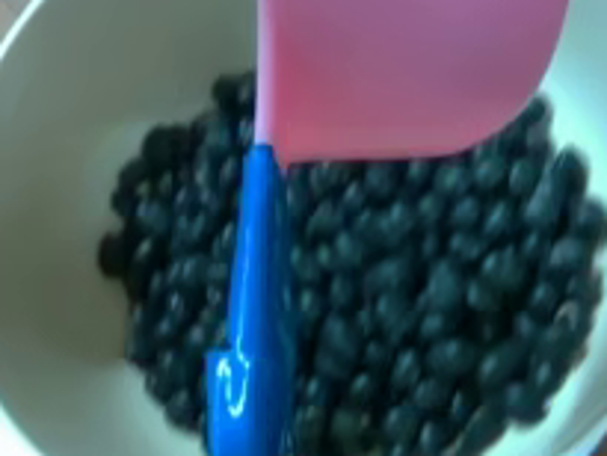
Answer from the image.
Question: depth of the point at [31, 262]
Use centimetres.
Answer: Approximately 24.0 cm.

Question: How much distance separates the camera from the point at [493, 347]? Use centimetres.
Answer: 23.1 cm.

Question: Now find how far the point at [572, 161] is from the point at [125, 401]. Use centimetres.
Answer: Around 12.8 cm.

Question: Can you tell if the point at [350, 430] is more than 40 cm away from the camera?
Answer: no

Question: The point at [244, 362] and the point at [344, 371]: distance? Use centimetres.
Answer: My estimate is 14.6 cm.

